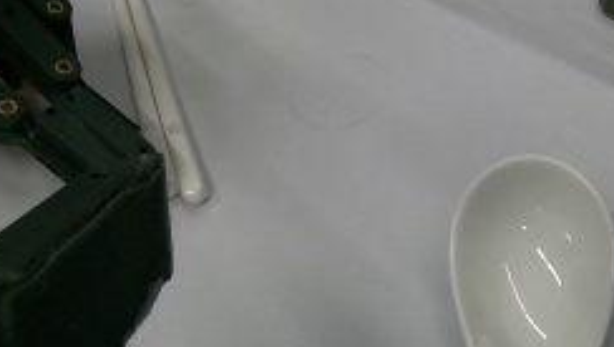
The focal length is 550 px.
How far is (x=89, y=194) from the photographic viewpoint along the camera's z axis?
71 mm

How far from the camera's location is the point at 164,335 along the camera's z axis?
16.8cm

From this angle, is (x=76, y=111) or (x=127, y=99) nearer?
(x=76, y=111)

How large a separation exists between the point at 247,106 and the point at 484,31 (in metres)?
0.10

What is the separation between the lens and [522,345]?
13.8 centimetres

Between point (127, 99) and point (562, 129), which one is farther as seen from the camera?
point (127, 99)

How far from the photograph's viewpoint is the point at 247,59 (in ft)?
0.76

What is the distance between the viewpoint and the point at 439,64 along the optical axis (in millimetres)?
203

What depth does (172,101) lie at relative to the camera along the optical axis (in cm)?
22.7

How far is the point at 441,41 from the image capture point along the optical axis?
21.0cm

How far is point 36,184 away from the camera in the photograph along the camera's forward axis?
0.22m

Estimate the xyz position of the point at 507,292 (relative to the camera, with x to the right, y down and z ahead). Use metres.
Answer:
(0.054, 0.032, 0.145)

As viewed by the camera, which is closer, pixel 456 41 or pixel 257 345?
pixel 257 345

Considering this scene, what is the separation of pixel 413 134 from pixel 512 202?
0.164ft

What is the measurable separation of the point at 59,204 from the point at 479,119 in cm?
14.5

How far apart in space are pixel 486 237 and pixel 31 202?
6.43 inches

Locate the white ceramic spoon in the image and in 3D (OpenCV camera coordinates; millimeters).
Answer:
(534, 282), at (62, 30, 145)

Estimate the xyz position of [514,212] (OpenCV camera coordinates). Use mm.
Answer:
(57, 11, 146)
